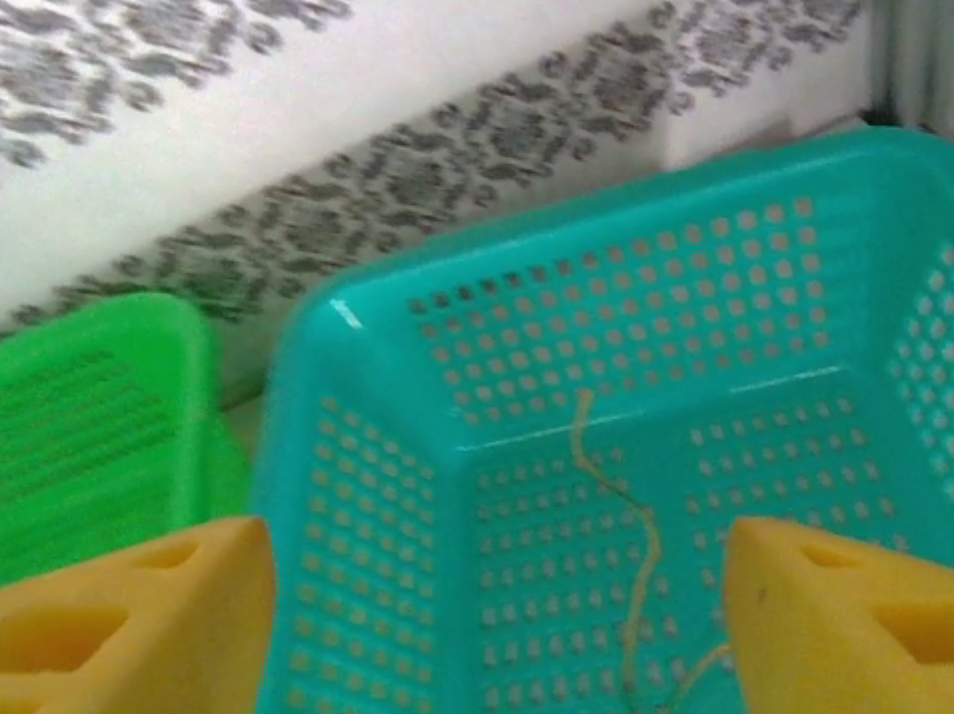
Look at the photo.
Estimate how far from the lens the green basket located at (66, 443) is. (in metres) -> 0.412m
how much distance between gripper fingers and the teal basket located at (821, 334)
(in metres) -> 0.272m
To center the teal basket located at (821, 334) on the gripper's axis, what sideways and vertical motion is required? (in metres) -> 0.137m to the right and 0.098m down
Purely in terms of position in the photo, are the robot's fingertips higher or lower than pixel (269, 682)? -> higher
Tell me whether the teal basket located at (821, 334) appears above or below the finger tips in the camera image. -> above
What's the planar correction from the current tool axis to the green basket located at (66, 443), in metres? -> 0.226m to the left and 0.194m down
